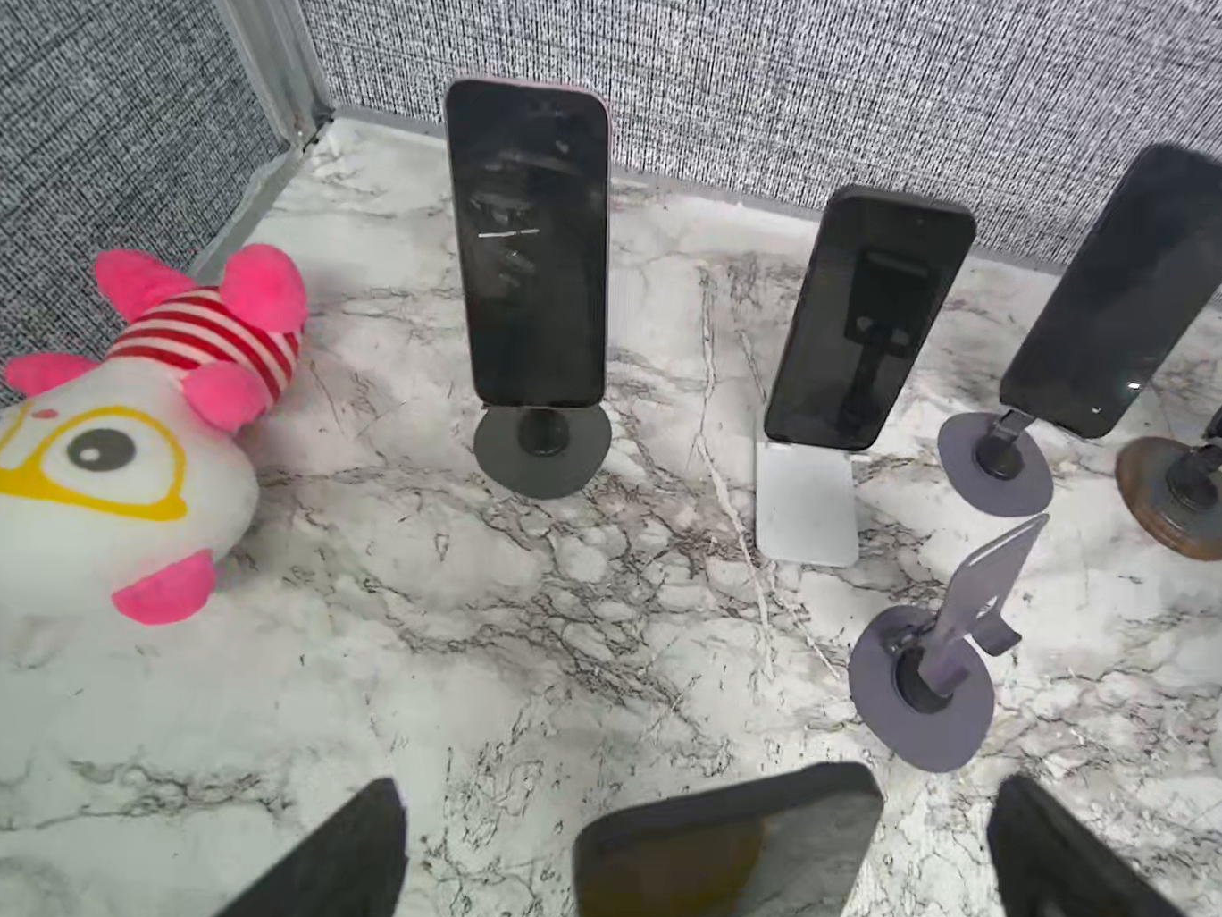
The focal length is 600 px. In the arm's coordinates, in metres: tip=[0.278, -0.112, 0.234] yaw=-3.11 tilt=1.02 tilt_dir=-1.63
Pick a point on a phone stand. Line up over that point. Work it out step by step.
Phone stand: pixel (941, 667)
Going straight down, the gripper lands at: (665, 828)
Gap right in the image ≈ 0.153 m
Gap up in the image ≈ 0.071 m
Image right, in the arm's axes = (cos(yaw), sin(yaw)) = (cos(-3.11), sin(-3.11)) = (-1.000, -0.032)
Image up, in the arm's axes = (-sin(yaw), cos(yaw)) = (0.032, -1.000)
Move = gap right × image right + gap up × image up = 0.153 × (-1.000, -0.032) + 0.071 × (0.032, -1.000) = (-0.151, -0.076) m
Goal = tip + move = (0.278, -0.112) + (-0.151, -0.076) = (0.127, -0.188) m
Length of the move = √((-0.151)² + (-0.076)²) = 0.169 m
Lined up before moving (within 0.02 m)? 0.169 ≥ 0.02, so no
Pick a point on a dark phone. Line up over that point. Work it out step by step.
Dark phone: pixel (893, 242)
Going straight down, the gripper lands at: (665, 828)
Gap right in the image ≈ 0.108 m
Gap up in the image ≈ 0.228 m
Image right, in the arm's axes = (cos(yaw), sin(yaw)) = (cos(-3.11), sin(-3.11)) = (-1.000, -0.032)
Image up, in the arm's axes = (-sin(yaw), cos(yaw)) = (0.032, -1.000)
Move = gap right × image right + gap up × image up = 0.108 × (-1.000, -0.032) + 0.228 × (0.032, -1.000) = (-0.101, -0.231) m
Goal = tip + move = (0.278, -0.112) + (-0.101, -0.231) = (0.177, -0.343) m
Length of the move = √((-0.101)² + (-0.231)²) = 0.252 m
Lined up before moving (within 0.02 m)? 0.252 ≥ 0.02, so no
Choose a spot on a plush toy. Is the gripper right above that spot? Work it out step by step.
Plush toy: pixel (89, 499)
Going straight down, the gripper lands at: (665, 828)
Gap right in the image ≈ -0.235 m
Gap up in the image ≈ 0.119 m
Image right, in the arm's axes = (cos(yaw), sin(yaw)) = (cos(-3.11), sin(-3.11)) = (-1.000, -0.032)
Image up, in the arm's axes = (-sin(yaw), cos(yaw)) = (0.032, -1.000)
Move = gap right × image right + gap up × image up = -0.235 × (-1.000, -0.032) + 0.119 × (0.032, -1.000) = (0.239, -0.111) m
Goal = tip + move = (0.278, -0.112) + (0.239, -0.111) = (0.517, -0.223) m
Length of the move = √(0.239² + (-0.111)²) = 0.264 m
Lined up (within 0.02 m)? 0.264 ≥ 0.02, so no
